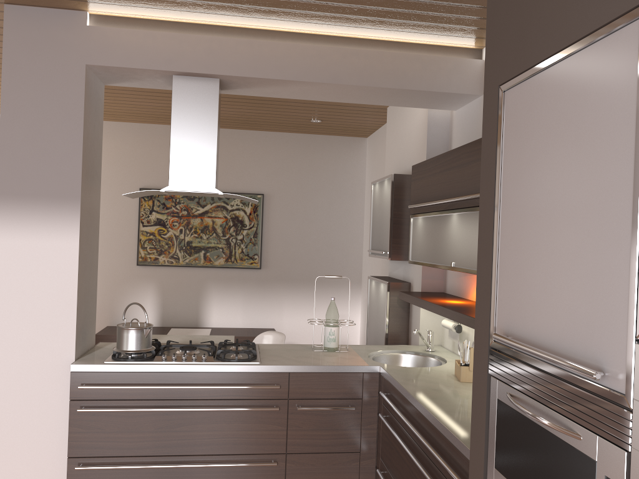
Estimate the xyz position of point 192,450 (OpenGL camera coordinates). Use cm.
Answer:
(-65, -109, -285)

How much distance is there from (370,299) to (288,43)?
211cm

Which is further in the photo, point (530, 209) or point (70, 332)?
point (70, 332)

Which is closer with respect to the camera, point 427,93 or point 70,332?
point 70,332

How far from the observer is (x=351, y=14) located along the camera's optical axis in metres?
2.74

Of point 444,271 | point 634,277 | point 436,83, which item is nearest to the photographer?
point 634,277

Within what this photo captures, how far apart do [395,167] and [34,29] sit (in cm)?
260

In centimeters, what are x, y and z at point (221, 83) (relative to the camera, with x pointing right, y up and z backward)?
(-55, 88, -311)

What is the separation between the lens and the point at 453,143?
355 centimetres

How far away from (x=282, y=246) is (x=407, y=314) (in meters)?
2.36

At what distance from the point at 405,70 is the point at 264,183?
303 centimetres

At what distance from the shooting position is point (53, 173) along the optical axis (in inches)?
111

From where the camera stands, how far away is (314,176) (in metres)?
5.97

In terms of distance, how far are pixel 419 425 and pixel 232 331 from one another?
3534 mm

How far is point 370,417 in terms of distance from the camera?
9.79 ft

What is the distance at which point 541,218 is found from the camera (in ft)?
4.53

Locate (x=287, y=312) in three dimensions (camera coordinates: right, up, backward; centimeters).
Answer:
(-34, -78, -594)

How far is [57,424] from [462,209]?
2297 mm

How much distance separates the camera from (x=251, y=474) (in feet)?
9.50

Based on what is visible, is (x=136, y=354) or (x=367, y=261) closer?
(x=136, y=354)

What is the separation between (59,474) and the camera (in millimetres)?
2835

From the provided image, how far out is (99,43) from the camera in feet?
9.34

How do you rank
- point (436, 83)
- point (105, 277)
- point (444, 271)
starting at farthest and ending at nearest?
point (105, 277) > point (444, 271) > point (436, 83)
